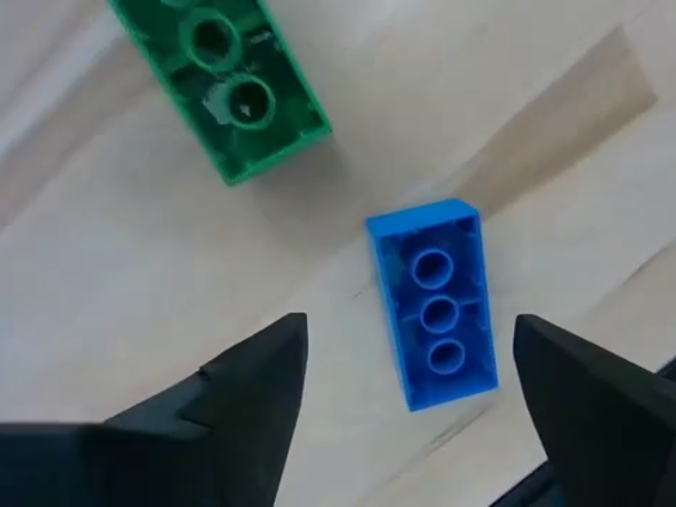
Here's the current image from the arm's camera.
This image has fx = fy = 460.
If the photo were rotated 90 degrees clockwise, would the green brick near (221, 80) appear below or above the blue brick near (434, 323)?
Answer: Above
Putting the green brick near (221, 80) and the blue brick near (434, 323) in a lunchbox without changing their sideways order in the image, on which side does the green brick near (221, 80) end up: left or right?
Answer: Left
